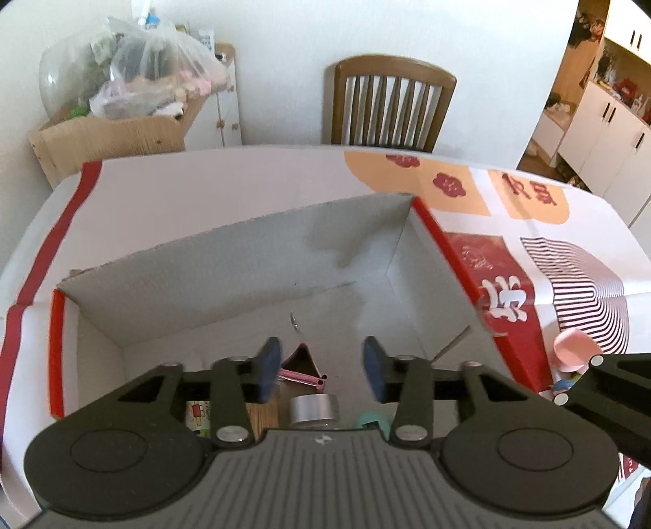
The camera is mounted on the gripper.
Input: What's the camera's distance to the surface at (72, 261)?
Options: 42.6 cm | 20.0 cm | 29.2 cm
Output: 29.2 cm
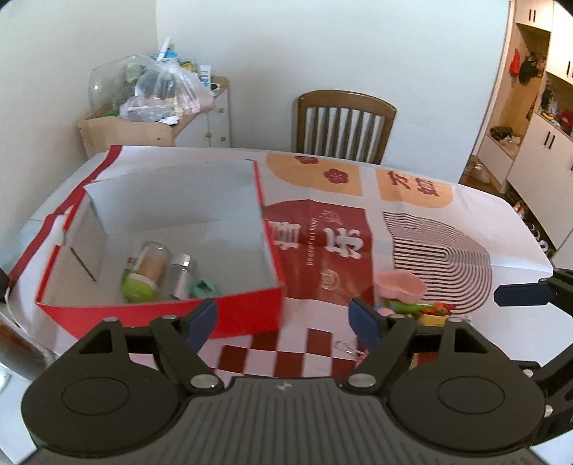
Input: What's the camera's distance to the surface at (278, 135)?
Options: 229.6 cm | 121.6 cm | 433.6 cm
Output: 121.6 cm
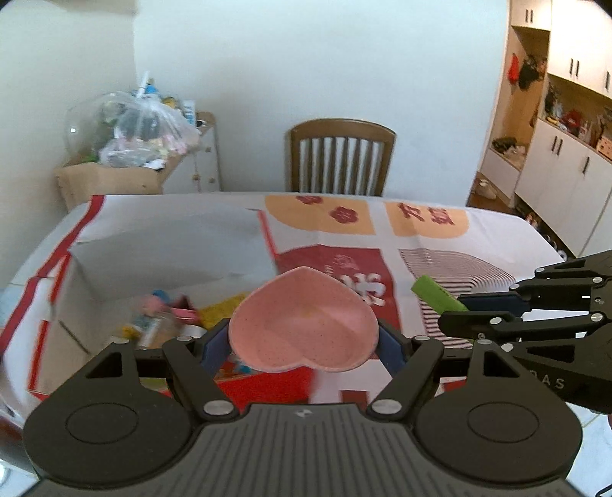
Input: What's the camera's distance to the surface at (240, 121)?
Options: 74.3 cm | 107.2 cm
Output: 107.2 cm
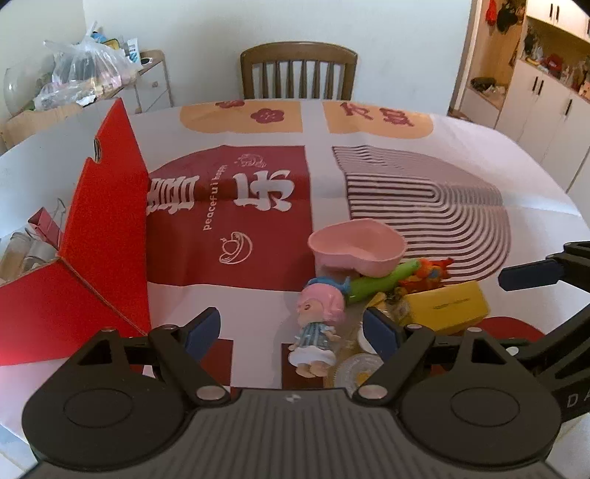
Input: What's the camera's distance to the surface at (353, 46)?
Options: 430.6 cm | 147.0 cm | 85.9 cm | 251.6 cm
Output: 85.9 cm
